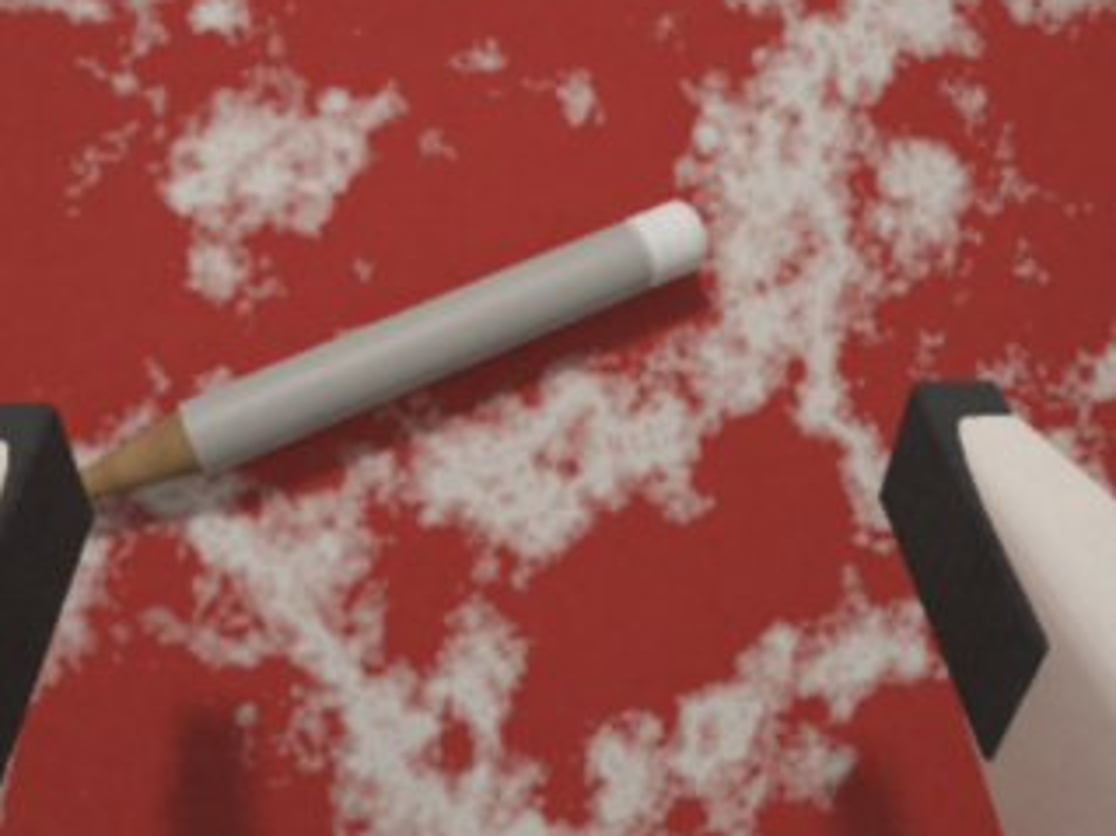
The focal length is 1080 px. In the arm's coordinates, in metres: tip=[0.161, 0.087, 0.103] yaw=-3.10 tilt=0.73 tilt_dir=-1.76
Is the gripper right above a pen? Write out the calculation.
Pen: pixel (404, 351)
Going straight down, the gripper lands at: (417, 418)
Error right in the image: about -0.003 m
Error up in the image: about 0.009 m
Image right, in the arm's axes = (cos(yaw), sin(yaw)) = (cos(-3.10), sin(-3.10)) = (-0.999, -0.042)
Image up, in the arm's axes = (-sin(yaw), cos(yaw)) = (0.042, -0.999)
Move = error right * image right + error up * image up = -0.003 * (-0.999, -0.042) + 0.009 * (0.042, -0.999) = (0.003, -0.009) m
Goal = tip + move = (0.161, 0.087) + (0.003, -0.009) = (0.164, 0.078) m
Length of the move = sqrt(0.003^2 + (-0.009)^2) = 0.009 m
Lined up (within 0.02 m)? 0.009 < 0.02, so yes
